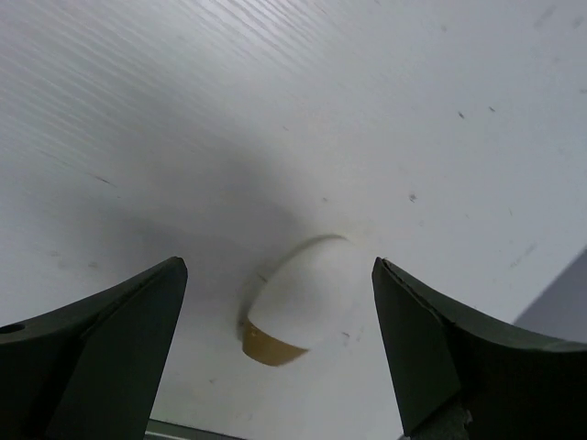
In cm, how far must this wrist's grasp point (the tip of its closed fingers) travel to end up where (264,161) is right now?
7.4

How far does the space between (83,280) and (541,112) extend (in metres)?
0.303

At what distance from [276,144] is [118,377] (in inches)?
5.49

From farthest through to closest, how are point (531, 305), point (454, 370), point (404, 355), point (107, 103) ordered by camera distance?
point (531, 305) → point (107, 103) → point (404, 355) → point (454, 370)

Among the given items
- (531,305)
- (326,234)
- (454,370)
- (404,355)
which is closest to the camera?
(454,370)

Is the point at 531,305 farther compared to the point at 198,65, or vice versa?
the point at 531,305

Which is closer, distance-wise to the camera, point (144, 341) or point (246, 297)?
point (144, 341)

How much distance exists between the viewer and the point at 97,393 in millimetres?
83

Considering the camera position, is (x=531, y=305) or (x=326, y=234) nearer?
(x=326, y=234)

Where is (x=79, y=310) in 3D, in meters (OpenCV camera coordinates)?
(-0.053, 0.021, 0.088)

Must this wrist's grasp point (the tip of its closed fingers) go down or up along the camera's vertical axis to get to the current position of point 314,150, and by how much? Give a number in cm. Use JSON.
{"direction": "up", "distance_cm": 5.9}

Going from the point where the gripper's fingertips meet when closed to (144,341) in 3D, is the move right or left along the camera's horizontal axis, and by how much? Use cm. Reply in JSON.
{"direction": "left", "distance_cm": 3.9}

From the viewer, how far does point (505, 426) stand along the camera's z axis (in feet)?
0.204

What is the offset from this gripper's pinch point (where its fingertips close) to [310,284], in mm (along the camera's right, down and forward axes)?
(17, 20, 72)

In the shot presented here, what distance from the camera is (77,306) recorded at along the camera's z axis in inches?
3.59

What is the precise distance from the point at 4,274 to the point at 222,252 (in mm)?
117

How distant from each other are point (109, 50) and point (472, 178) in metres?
0.224

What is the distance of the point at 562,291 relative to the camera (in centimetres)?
33.9

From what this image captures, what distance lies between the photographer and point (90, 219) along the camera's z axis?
0.191 metres

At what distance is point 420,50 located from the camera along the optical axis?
0.195m

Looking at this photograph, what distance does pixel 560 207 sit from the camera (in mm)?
275

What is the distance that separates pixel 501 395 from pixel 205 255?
0.181 meters

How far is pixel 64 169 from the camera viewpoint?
0.177 m

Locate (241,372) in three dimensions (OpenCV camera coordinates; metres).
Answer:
(-0.039, 0.111, 0.269)

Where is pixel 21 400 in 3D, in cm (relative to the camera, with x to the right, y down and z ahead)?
(-4.7, 3.0, 6.1)

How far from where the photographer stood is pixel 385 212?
0.236 meters

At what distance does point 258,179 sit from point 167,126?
55 millimetres
